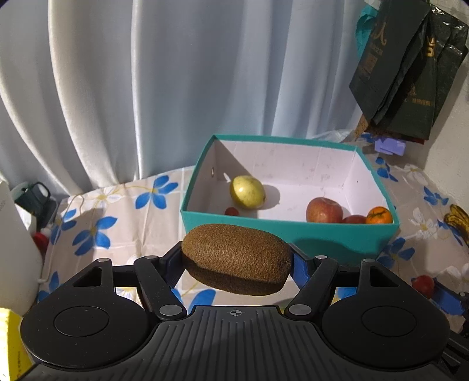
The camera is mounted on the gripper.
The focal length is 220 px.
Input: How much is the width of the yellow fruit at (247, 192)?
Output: Around 6.0 centimeters across.
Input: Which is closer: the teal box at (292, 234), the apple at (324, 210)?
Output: The teal box.
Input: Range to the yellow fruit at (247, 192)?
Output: The camera is 36.7 centimeters from the yellow fruit at (247, 192).
